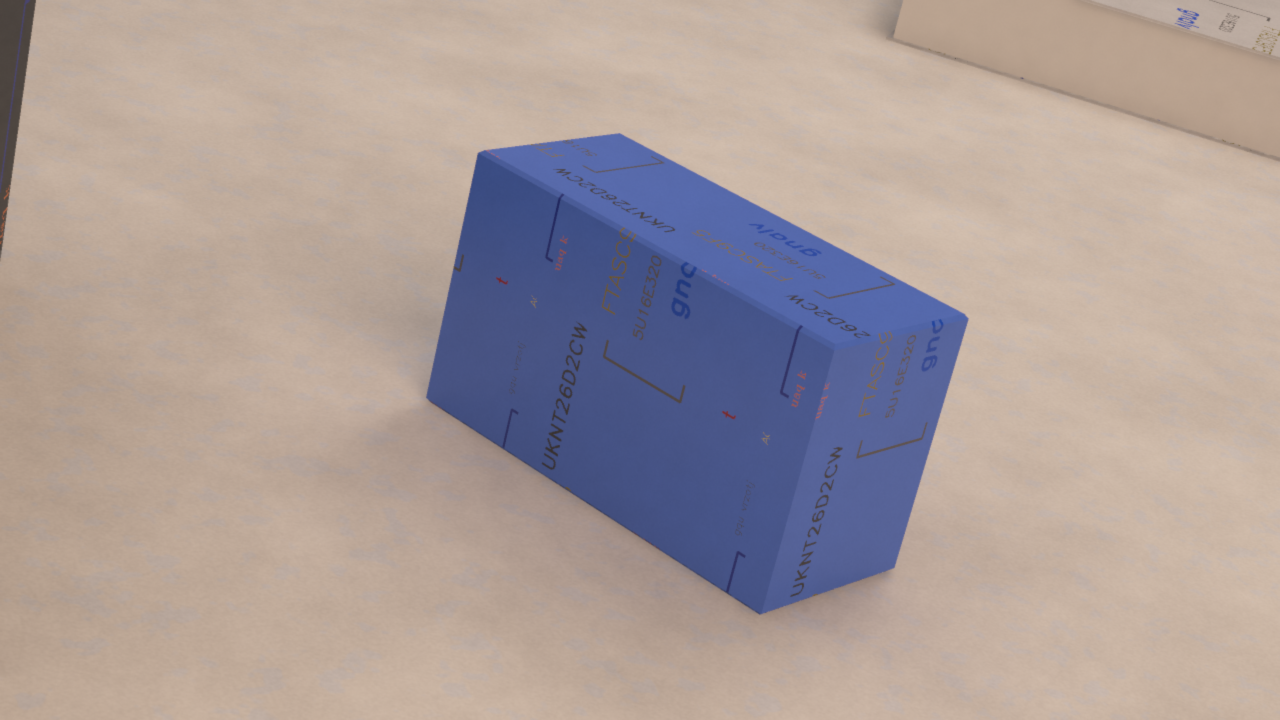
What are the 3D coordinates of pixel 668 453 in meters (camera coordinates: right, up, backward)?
(0.005, -0.017, -0.481)

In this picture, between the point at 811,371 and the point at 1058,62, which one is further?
the point at 1058,62

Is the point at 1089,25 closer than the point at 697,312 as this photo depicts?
No

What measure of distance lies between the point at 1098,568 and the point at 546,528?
0.384 ft

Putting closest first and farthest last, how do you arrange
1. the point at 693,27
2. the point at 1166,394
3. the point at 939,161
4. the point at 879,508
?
the point at 879,508
the point at 1166,394
the point at 939,161
the point at 693,27

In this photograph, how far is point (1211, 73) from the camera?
2.734ft

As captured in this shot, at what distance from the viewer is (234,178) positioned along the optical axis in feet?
2.01

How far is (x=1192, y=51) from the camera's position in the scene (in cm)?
83.3

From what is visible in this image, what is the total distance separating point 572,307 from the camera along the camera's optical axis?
49.3 cm

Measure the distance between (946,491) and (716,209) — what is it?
85 millimetres

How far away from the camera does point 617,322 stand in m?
0.48

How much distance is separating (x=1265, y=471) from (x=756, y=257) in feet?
0.55

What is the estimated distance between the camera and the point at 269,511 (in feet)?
1.53

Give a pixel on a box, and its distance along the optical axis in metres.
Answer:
(693, 365), 0.474 metres

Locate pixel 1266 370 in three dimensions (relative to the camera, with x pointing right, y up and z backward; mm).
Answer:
(157, -3, -652)

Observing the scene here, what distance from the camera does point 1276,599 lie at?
1.737 feet

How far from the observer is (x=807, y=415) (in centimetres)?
45.8

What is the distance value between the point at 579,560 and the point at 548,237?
6.3 cm
